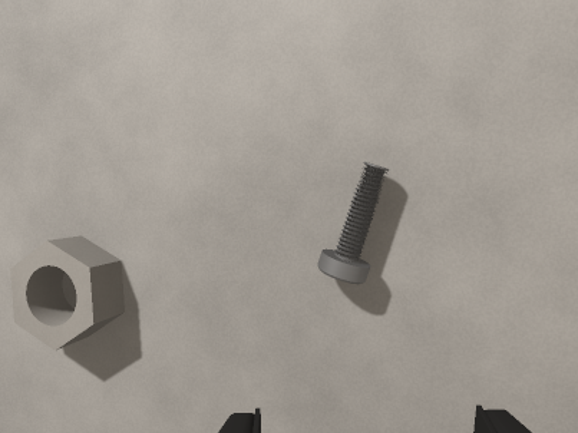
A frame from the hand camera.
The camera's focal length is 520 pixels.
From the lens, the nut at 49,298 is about 18.9cm away.
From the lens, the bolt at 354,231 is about 15.0cm away.
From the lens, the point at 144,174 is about 18.2cm away.
